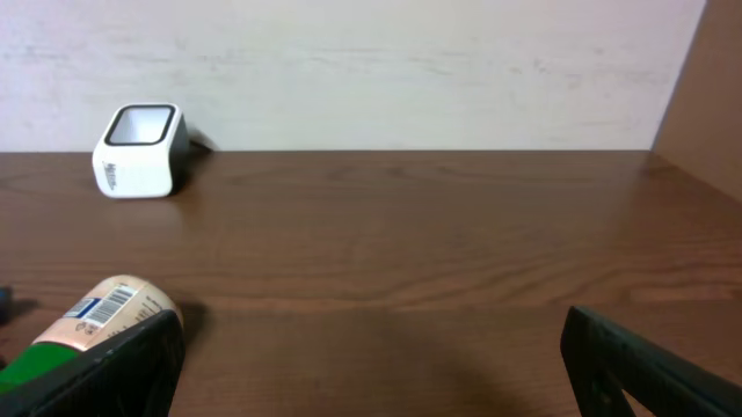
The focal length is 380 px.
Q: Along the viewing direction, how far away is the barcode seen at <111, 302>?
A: 9.1 inches.
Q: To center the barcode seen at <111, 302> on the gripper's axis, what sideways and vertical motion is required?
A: Left: 6.2 inches, then down: 3.1 inches.
